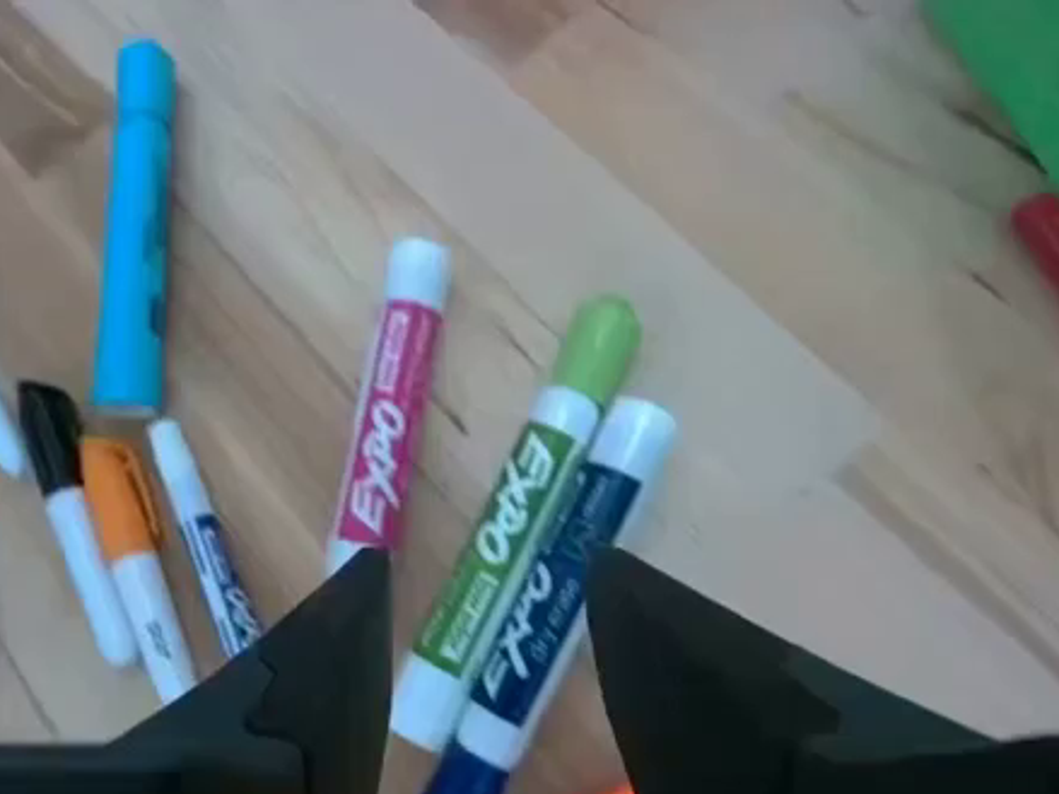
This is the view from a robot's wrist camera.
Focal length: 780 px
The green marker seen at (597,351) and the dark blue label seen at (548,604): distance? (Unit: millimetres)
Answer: 64 millimetres
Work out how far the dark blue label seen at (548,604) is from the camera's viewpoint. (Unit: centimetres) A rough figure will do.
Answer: 18 centimetres
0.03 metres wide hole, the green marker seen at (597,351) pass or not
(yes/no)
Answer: yes
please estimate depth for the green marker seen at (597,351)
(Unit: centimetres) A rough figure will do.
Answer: 20 centimetres
